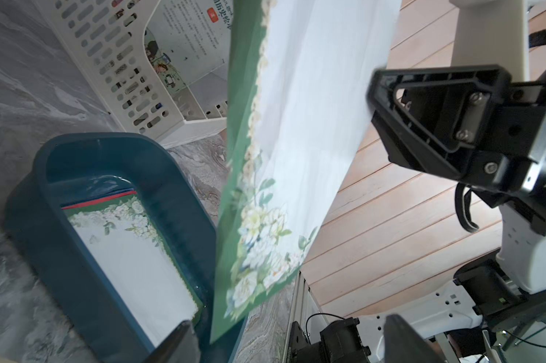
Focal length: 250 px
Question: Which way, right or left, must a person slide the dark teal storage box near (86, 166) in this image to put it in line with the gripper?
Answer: Right

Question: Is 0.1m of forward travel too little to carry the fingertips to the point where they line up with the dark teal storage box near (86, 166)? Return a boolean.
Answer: True

